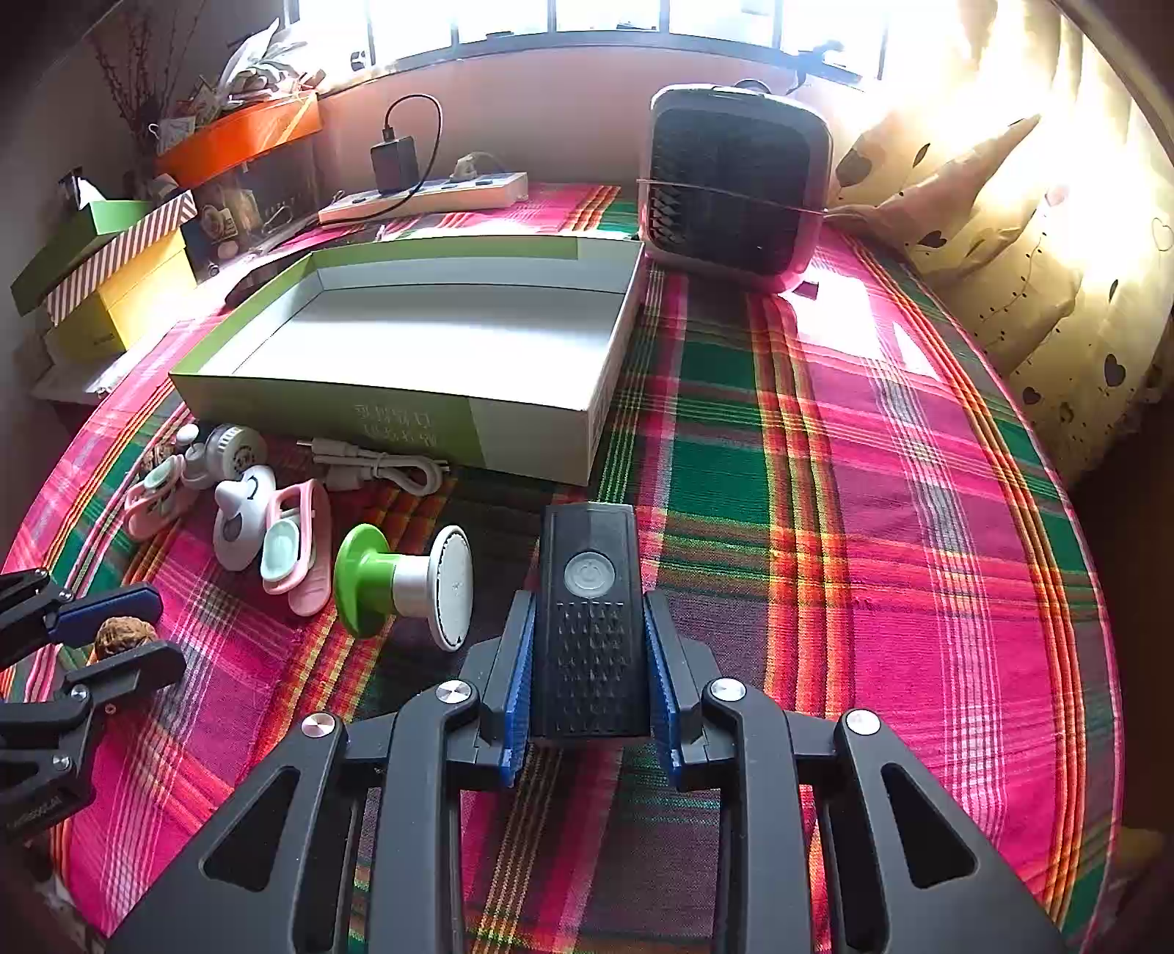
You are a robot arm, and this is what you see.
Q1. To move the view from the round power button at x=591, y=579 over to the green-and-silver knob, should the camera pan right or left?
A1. left

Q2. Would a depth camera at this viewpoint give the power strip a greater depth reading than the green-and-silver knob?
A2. yes

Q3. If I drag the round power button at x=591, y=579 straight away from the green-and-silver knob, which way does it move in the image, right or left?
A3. right

